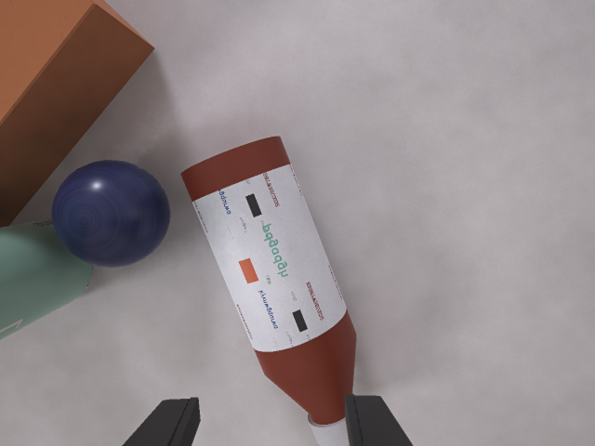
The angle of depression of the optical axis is 82°.
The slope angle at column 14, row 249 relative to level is 90°.
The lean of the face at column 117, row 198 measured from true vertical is 54°.
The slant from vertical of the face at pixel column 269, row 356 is 54°.
